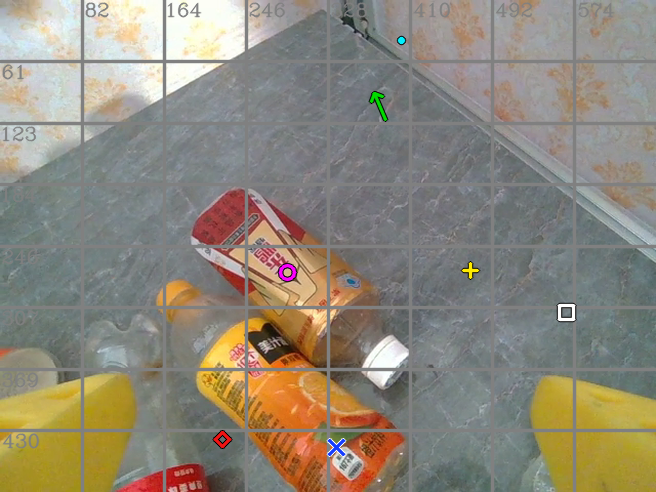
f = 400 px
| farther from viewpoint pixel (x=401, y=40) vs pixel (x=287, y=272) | pixel (x=401, y=40) |
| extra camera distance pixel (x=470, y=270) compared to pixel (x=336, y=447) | 10.0 cm |
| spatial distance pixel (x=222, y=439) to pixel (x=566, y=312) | 25.4 cm |
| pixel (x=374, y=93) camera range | 42.9 cm |
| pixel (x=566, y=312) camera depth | 27.1 cm |
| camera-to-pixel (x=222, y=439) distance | 28.0 cm |
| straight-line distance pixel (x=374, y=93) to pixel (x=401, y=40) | 14.5 cm |
